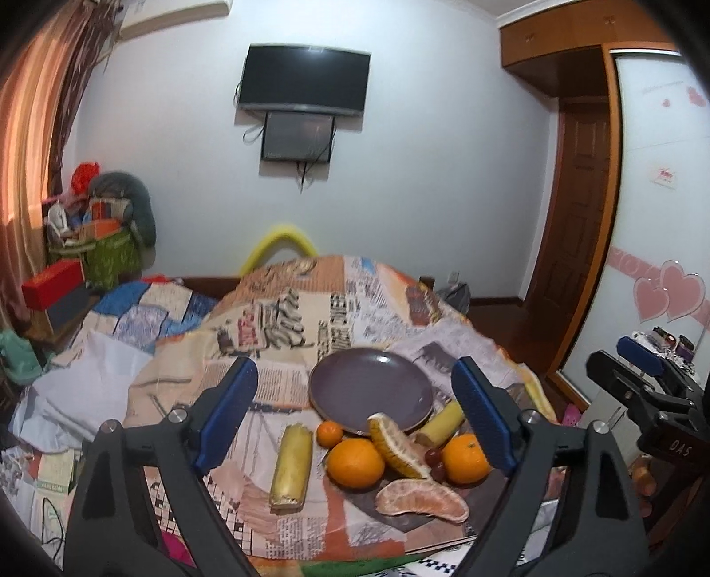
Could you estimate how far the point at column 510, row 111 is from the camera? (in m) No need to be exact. Maybe 1.6 meters.
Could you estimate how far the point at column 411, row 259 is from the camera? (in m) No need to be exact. Maybe 1.9 meters.
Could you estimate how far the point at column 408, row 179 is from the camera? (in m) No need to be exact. Maybe 1.6 meters.
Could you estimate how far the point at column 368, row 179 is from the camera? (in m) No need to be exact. Maybe 1.6 meters.
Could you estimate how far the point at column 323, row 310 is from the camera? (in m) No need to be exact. Maybe 0.7 meters.
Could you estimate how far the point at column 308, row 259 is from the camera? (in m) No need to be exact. Maybe 0.9 meters.
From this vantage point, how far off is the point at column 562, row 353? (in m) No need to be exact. I'd say 1.2 meters.
